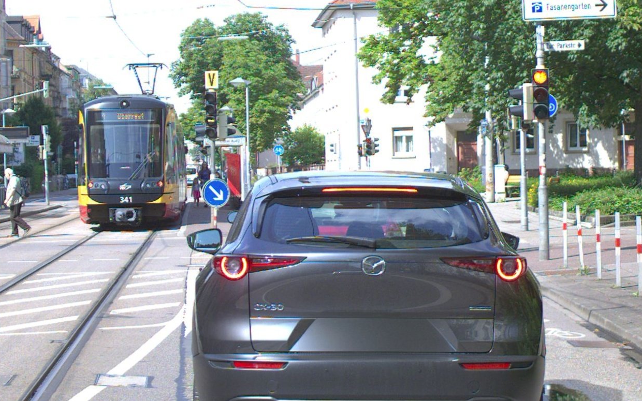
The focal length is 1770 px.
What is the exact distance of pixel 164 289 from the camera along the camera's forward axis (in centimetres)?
2231

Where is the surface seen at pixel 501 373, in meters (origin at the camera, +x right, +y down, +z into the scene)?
(0.87, 0.82, 8.50)

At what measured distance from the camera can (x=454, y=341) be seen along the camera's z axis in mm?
8492

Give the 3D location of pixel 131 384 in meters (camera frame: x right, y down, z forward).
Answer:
(-1.37, 1.32, 12.81)

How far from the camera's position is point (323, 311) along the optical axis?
846cm

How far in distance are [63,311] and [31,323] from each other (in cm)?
152

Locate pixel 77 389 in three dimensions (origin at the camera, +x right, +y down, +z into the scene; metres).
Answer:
(-1.69, 1.31, 12.31)

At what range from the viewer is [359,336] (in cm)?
856

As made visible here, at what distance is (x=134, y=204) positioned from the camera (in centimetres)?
4565

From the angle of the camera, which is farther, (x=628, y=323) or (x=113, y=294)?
(x=113, y=294)

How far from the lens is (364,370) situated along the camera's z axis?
843 cm

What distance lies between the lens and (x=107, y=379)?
13.0 meters

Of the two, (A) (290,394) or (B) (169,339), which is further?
(B) (169,339)

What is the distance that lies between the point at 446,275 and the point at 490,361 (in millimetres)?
457

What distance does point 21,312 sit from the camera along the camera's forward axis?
1911cm

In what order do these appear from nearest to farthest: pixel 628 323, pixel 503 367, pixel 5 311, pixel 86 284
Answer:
pixel 503 367
pixel 628 323
pixel 5 311
pixel 86 284

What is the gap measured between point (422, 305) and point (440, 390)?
414 millimetres

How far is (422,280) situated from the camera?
8.44m

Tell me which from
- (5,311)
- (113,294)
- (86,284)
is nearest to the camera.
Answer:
(5,311)

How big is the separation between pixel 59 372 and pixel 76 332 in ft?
10.4

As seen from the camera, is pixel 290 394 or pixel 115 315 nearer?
pixel 290 394

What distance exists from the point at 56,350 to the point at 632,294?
788cm

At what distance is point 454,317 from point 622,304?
10957 mm
